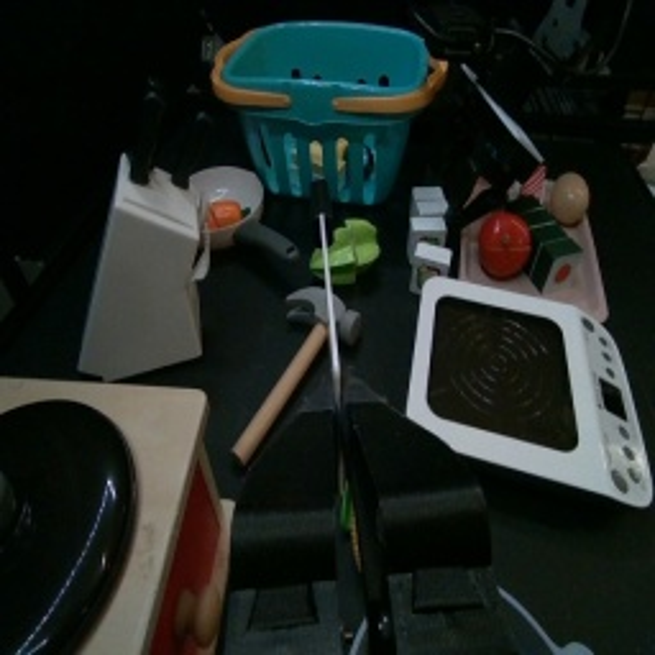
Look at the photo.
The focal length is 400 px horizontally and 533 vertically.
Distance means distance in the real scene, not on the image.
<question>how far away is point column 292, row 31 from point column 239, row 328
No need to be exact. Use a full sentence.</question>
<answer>Point column 239, row 328 and point column 292, row 31 are 406 mm apart.</answer>
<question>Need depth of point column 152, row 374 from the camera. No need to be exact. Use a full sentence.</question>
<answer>In this image, the depth of point column 152, row 374 is roughly 402 mm.</answer>
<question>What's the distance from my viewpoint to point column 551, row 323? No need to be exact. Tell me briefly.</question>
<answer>The scene depth at point column 551, row 323 is 385 mm.</answer>
